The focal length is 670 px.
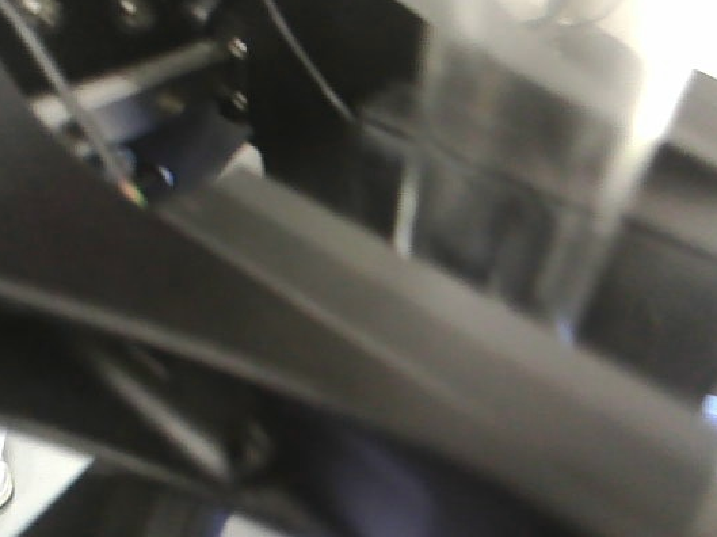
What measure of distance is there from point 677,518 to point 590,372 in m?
0.013

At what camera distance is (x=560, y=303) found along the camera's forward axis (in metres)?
0.089

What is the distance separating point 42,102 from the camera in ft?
0.397

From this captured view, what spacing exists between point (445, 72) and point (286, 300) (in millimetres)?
49

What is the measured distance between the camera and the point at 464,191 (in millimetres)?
86

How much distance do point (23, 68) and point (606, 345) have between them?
11.2 cm

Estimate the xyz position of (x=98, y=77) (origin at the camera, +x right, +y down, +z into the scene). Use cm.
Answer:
(-5.2, -3.9, 13.5)

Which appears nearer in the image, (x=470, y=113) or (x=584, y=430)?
(x=584, y=430)

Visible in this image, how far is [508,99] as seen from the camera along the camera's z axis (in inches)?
3.31

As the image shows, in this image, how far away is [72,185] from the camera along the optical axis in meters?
0.065

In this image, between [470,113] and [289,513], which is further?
[470,113]

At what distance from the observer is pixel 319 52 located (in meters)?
0.133

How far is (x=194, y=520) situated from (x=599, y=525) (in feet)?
0.156

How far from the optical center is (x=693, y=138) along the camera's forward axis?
9.5 centimetres

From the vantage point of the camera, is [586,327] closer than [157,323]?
No

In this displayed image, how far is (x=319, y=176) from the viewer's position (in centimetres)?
15.2

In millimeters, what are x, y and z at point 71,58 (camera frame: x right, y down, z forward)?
(-58, -42, 134)
